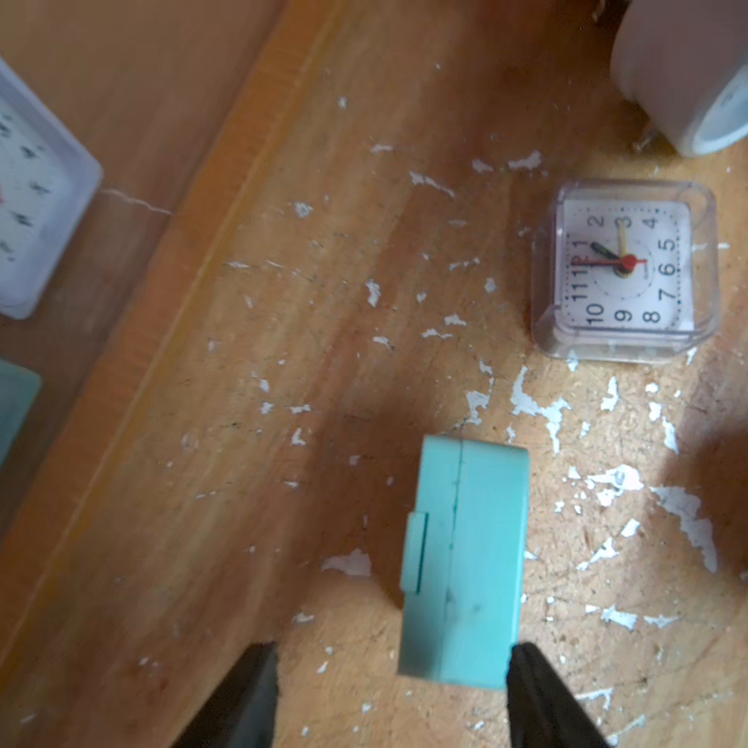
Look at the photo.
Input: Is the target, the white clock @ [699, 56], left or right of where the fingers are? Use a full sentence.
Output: With respect to the fingers, the white clock @ [699, 56] is located on the right.
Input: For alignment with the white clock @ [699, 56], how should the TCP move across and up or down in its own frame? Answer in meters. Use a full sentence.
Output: Aligning the claw with the white clock @ [699, 56] in the gripper's own frame takes 0.108 m right and 0.115 m up.
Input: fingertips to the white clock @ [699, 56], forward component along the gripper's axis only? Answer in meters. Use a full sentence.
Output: Ignoring sideways offset, the white clock @ [699, 56] is ahead of the fingertips along the approach axis by 0.130 m.
